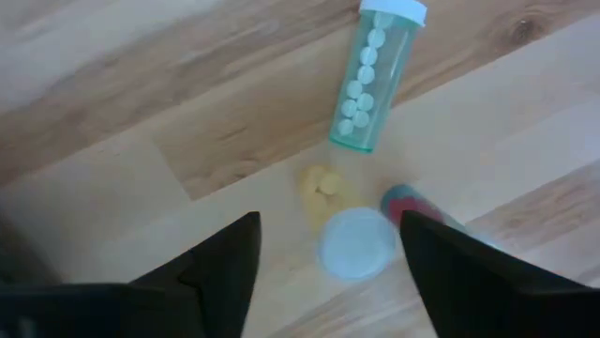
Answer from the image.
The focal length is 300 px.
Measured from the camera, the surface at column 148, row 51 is 4.9 inches away.
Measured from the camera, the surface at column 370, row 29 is 4.8 inches away.
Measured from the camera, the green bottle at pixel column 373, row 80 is 5.2 inches away.
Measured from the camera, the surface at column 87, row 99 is 4.9 inches away.
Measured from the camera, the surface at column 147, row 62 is 4.9 inches away.
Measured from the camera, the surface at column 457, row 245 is 3.0 inches away.
